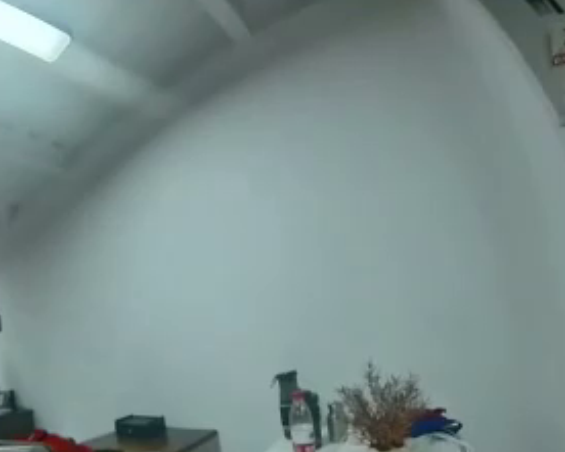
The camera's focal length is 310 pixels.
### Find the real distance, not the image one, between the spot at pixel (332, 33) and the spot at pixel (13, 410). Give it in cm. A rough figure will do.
Straight line: 426 cm.

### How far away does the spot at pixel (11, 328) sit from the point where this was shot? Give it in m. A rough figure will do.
It's roughly 2.39 m from the lens.

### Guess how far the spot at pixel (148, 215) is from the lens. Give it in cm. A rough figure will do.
200 cm, roughly.

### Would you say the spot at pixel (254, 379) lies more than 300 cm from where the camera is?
no

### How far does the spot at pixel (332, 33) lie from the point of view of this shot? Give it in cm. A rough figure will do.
It's 185 cm away.

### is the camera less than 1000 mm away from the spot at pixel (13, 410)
no

